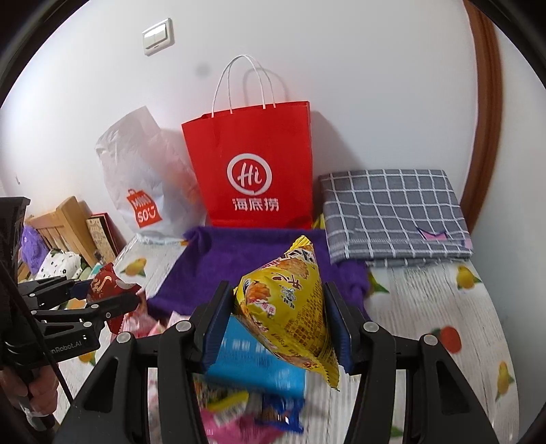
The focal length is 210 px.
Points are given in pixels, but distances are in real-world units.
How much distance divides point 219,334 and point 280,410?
0.606 ft

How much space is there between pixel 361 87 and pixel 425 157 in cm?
23.3

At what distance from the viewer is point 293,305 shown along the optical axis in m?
0.085

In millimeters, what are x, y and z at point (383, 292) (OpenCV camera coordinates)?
(179, 102, 315)

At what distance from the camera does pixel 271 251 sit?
0.422 meters

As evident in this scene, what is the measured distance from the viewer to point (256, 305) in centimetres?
8.0

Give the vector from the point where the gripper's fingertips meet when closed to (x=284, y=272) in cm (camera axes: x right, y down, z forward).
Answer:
(0.2, -1.8, -3.1)

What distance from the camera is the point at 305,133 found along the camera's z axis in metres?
0.316

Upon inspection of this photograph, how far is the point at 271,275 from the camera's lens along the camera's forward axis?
0.306 feet

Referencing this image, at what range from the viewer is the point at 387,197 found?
0.420 m

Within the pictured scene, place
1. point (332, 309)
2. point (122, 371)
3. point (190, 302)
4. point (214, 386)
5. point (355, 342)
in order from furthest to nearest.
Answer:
point (190, 302) → point (214, 386) → point (332, 309) → point (355, 342) → point (122, 371)

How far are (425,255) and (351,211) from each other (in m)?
0.173

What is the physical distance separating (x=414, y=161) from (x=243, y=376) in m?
0.549

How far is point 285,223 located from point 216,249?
0.160m

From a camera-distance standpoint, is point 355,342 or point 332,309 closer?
point 355,342

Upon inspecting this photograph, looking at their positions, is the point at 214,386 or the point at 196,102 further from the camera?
the point at 196,102

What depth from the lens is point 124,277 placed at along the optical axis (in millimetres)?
388

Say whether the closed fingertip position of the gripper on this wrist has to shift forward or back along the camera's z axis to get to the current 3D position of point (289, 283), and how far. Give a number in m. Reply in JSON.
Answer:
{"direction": "back", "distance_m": 0.038}

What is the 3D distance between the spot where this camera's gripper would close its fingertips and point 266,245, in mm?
309

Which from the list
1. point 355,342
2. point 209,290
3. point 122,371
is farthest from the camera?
point 209,290

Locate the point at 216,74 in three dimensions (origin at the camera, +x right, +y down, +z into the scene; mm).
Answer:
(-134, -345, 349)

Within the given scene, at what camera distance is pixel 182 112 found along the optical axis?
1.338ft

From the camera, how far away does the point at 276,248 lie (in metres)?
0.428

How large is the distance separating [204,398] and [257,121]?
402 millimetres

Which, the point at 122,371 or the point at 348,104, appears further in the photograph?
the point at 348,104

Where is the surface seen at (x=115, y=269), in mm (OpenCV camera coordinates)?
(-416, 95, 413)

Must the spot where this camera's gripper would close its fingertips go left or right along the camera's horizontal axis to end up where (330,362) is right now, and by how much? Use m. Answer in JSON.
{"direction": "right", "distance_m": 0.027}
